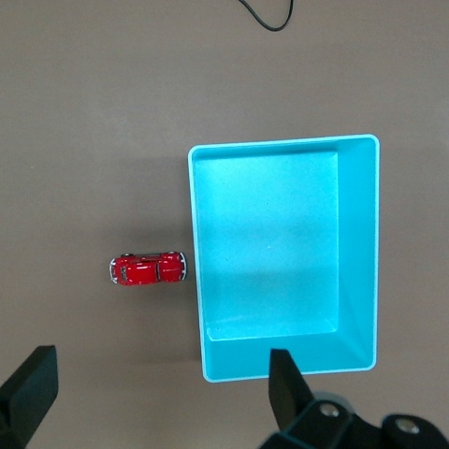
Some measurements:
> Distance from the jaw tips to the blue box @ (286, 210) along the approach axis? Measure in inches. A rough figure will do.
16 inches
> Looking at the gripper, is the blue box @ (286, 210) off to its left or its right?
Right
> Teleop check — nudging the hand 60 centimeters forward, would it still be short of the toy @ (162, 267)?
No
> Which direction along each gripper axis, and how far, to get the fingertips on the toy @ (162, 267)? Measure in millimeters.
Left 27 millimeters, then down 45 millimeters, then forward 373 millimeters
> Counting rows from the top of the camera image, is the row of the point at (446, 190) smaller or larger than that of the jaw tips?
Smaller
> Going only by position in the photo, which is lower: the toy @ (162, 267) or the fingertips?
The fingertips
